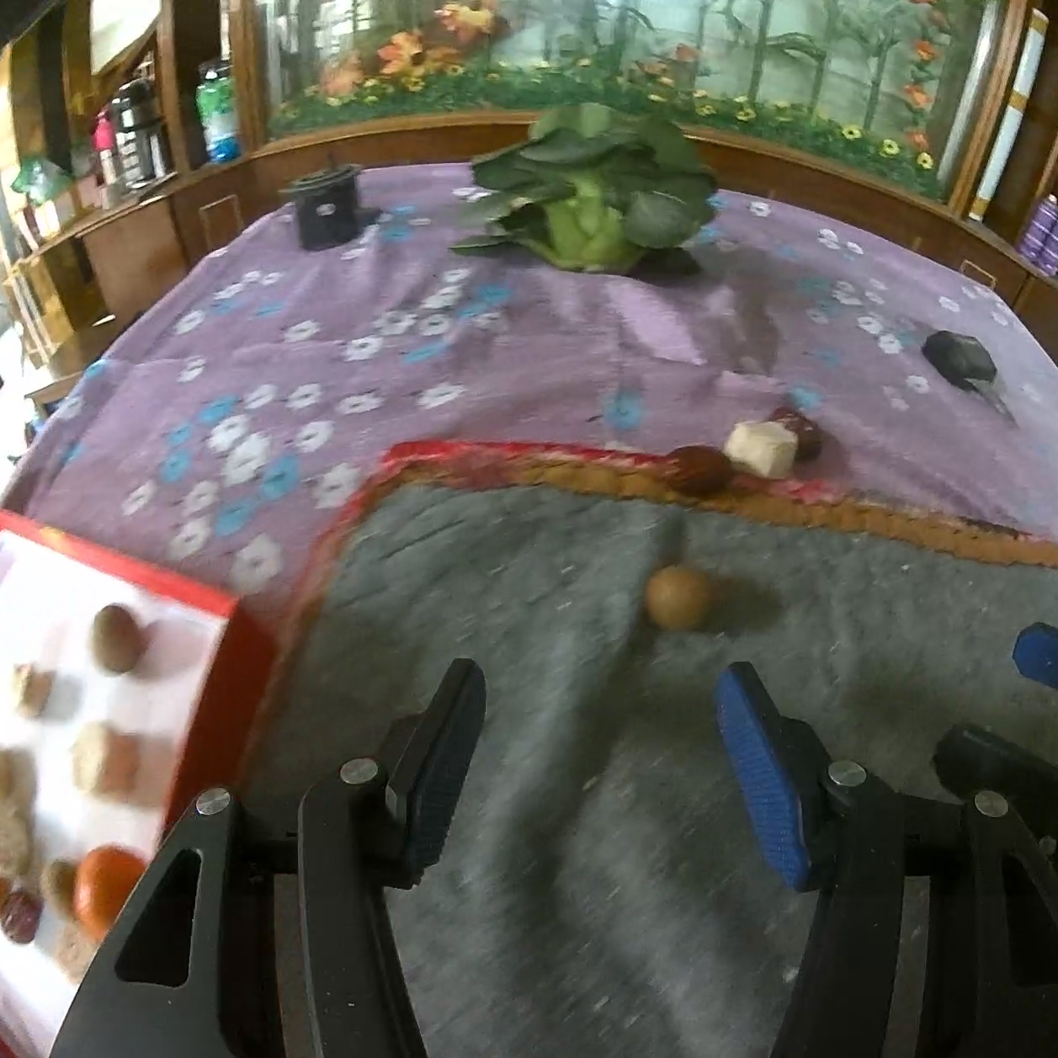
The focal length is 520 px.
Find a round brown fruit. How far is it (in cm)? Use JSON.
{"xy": [678, 596], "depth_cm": 15.3}
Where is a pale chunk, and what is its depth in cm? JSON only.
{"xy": [762, 449], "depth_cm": 19.2}
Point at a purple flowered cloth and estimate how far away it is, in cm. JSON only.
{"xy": [438, 337], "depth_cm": 25.1}
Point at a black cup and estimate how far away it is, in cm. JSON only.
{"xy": [329, 206], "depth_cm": 30.1}
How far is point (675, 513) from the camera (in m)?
0.19
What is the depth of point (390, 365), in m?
0.23
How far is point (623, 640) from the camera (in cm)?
15.8
